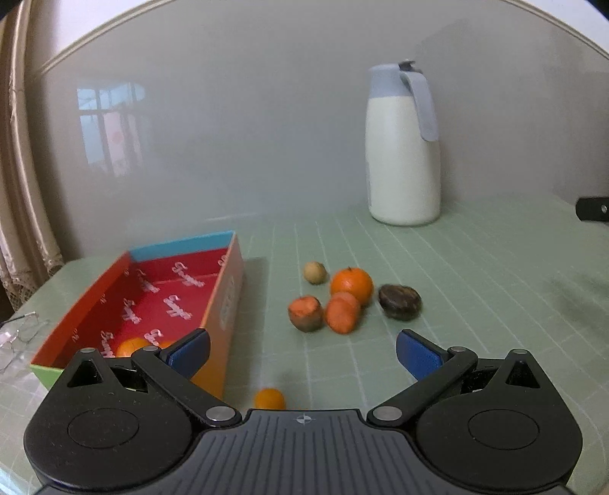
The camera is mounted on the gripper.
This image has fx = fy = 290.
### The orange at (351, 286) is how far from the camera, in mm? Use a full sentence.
The estimated depth of the orange at (351, 286) from the camera is 266 mm.

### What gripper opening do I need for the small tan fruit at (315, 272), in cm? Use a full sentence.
Side to side, the width of the small tan fruit at (315, 272) is about 3.0 cm.

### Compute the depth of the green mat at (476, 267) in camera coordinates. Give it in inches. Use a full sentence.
The depth of the green mat at (476, 267) is 12.4 in.

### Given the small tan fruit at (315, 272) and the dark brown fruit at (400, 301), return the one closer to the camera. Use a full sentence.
Weighing the small tan fruit at (315, 272) against the dark brown fruit at (400, 301) for camera distance, the nearer is the dark brown fruit.

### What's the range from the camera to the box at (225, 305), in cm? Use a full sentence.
The box at (225, 305) sits 25.5 cm from the camera.

